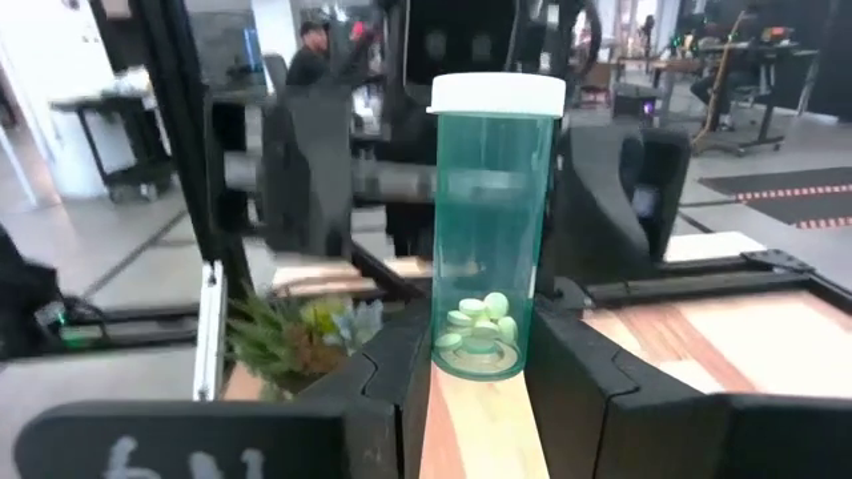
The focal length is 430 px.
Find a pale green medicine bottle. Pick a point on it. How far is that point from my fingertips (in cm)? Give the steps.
Where the fingertips would meet: pixel (474, 314), depth ~ 10.9 cm
Pale green medicine bottle: pixel (498, 111), depth ~ 8.2 cm
Forward = object depth - fingertip depth = 8.2 - 10.9 = -2.7 cm
Right of the fingertips ~ 0.2 cm
Down from the fingertips ~ -4.3 cm
Straight-line distance = sqrt(forward**2 + right**2 + down**2) = sqrt((-2.7)**2 + 0.2**2 + (-4.3)**2) = 5.1 cm
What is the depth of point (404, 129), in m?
0.171
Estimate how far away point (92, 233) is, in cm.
302.2
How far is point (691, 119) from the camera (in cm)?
437.4
